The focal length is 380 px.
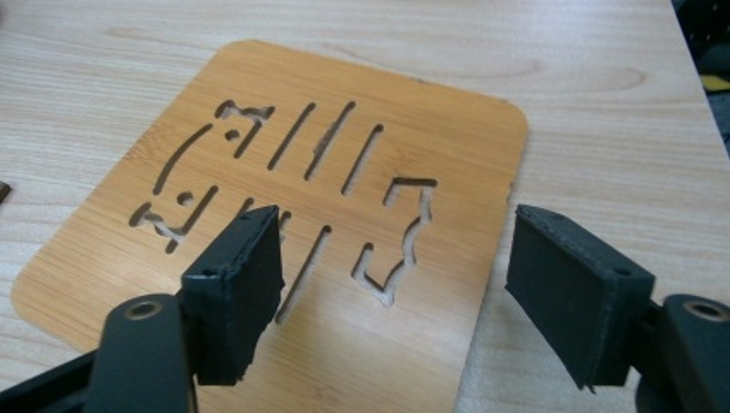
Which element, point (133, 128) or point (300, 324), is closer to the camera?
point (300, 324)

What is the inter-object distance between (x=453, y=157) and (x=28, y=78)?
7.92 inches

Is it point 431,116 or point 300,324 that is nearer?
point 300,324

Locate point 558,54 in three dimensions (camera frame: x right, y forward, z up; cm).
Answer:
(8.7, 16.6, 6.8)

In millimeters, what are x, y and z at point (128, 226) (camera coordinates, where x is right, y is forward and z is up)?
(-84, 132, -7)

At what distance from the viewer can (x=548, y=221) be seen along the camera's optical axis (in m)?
0.084

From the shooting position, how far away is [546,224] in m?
0.082

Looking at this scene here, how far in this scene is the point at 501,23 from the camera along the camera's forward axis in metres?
0.179

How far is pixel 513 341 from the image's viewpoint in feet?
0.349

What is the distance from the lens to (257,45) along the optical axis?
0.588 ft

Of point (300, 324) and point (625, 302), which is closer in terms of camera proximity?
point (625, 302)

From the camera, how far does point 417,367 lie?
103 mm

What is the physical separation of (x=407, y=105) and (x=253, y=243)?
9.9cm

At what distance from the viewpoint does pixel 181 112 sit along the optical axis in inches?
6.22

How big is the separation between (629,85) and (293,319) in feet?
0.531

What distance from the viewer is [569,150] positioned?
139 mm

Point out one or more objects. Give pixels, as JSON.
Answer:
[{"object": "bamboo trivet", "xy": [284, 224]}]
